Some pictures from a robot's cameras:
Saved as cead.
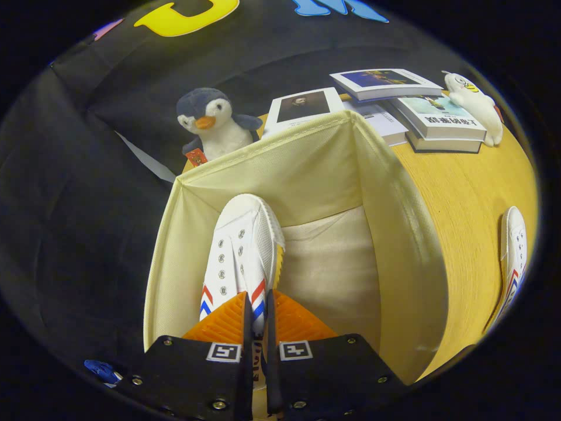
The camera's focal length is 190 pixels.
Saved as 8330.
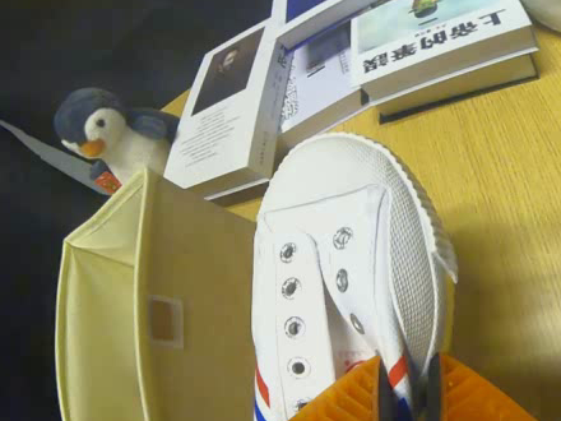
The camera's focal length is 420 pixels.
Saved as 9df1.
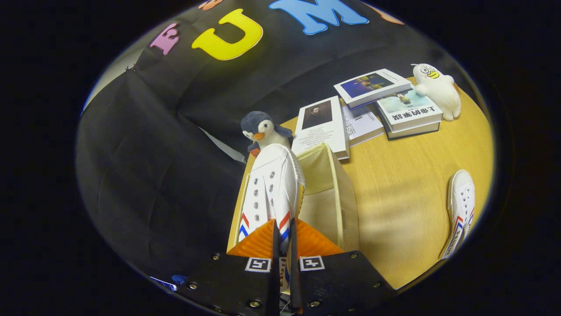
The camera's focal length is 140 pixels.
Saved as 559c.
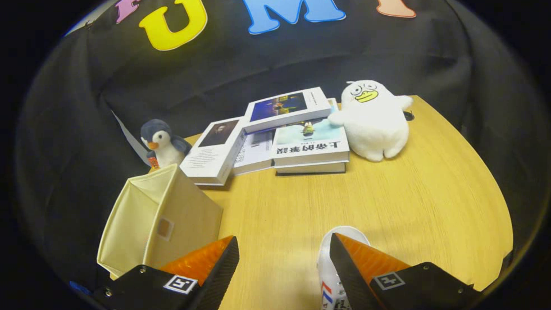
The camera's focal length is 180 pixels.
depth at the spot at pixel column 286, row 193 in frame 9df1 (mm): 139
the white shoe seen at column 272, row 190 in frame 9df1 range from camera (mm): 149
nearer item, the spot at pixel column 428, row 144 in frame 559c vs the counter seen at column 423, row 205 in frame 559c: counter seen at column 423, row 205 in frame 559c
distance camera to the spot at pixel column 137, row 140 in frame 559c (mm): 924
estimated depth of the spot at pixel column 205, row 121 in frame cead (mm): 277
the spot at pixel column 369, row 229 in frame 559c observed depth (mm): 267
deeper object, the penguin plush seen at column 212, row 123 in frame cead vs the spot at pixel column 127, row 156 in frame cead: spot at pixel column 127, row 156 in frame cead
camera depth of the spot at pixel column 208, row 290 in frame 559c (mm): 64
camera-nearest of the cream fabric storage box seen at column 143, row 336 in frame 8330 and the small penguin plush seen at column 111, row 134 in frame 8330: cream fabric storage box
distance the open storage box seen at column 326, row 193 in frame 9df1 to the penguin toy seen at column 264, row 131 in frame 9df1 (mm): 268
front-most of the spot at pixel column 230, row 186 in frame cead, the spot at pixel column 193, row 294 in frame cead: spot at pixel column 193, row 294 in frame cead
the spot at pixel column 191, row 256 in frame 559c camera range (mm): 96
